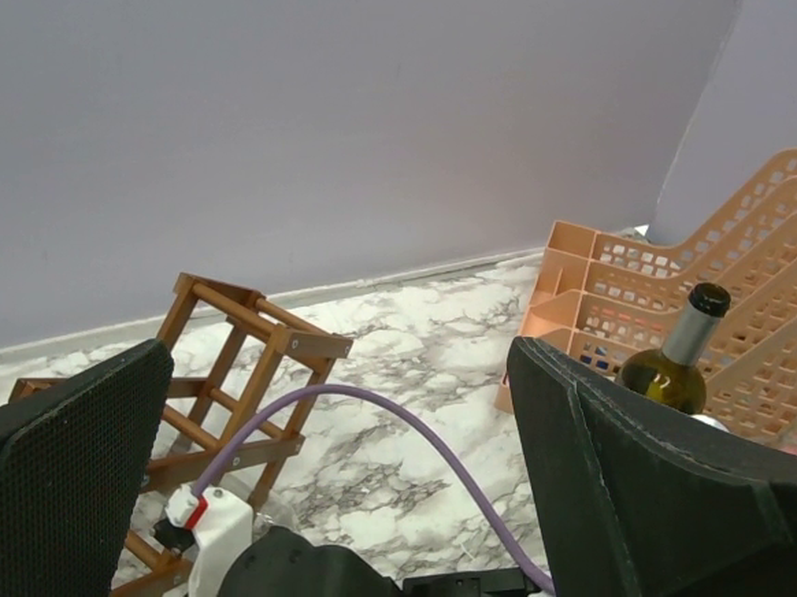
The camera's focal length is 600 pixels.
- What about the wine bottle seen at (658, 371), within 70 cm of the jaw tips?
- Yes.
